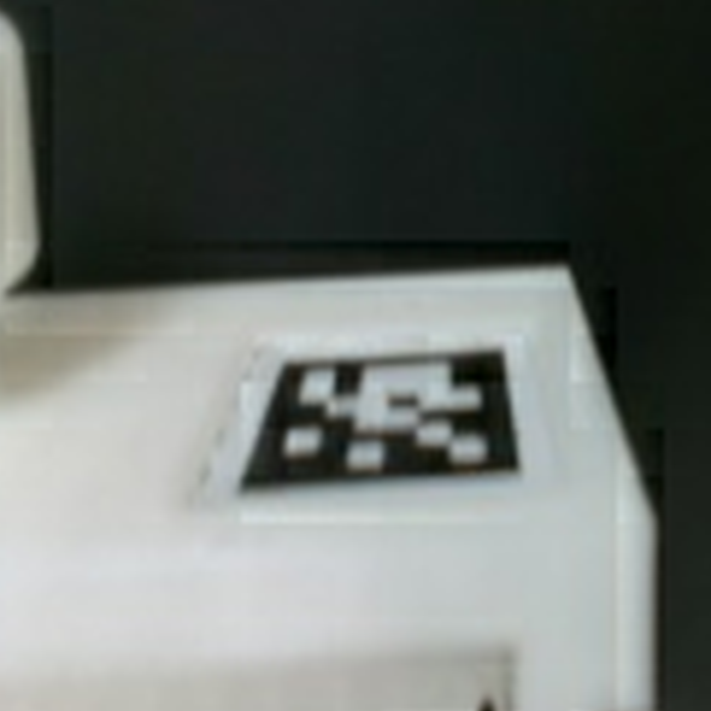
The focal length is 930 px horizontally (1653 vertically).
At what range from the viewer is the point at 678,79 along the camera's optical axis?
0.324 ft

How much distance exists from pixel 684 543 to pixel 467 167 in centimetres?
3.6

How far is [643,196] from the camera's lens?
0.10 meters

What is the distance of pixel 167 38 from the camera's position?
10.2cm

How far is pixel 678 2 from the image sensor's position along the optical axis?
97 millimetres

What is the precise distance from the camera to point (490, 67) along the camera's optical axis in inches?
3.92

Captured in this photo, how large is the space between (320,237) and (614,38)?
1.37 inches

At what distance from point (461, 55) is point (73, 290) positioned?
0.04 meters

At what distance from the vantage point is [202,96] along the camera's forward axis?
4.06 inches

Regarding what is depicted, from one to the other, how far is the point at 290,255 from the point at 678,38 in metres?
0.04

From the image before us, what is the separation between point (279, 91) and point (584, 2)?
0.03 metres

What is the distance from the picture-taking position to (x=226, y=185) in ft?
0.34

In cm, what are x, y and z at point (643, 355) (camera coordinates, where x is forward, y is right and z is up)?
(10.4, 3.3, 0.0)

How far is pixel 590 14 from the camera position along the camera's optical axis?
3.87 inches

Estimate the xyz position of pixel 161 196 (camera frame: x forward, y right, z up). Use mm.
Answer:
(105, -21, 10)

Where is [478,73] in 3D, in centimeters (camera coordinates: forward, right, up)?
(10.0, 1.3, 1.7)

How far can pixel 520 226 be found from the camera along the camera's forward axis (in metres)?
0.10
